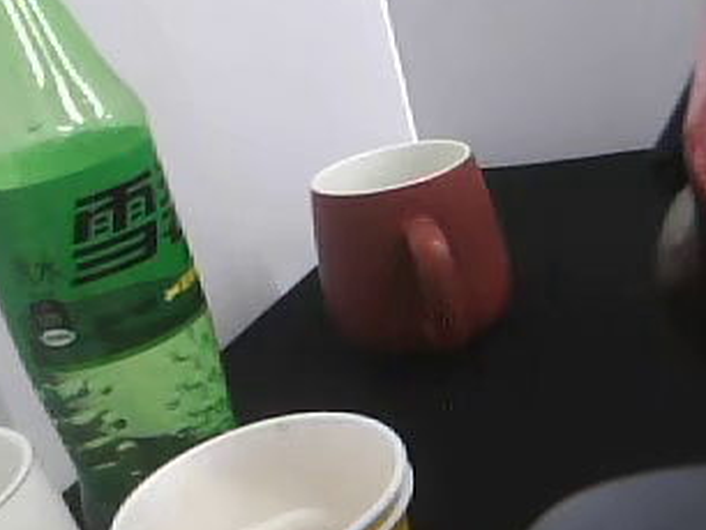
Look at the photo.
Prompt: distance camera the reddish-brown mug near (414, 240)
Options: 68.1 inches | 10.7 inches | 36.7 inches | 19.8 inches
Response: 19.8 inches

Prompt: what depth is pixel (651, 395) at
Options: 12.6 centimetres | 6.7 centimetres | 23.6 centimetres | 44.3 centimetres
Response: 44.3 centimetres

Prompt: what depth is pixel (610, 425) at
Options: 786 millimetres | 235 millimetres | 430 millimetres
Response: 430 millimetres

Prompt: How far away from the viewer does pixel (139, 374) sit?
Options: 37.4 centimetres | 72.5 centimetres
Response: 37.4 centimetres

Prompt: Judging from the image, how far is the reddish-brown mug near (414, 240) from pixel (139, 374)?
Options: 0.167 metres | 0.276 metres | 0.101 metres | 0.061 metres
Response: 0.167 metres

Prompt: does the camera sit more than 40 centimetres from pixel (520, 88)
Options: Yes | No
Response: Yes

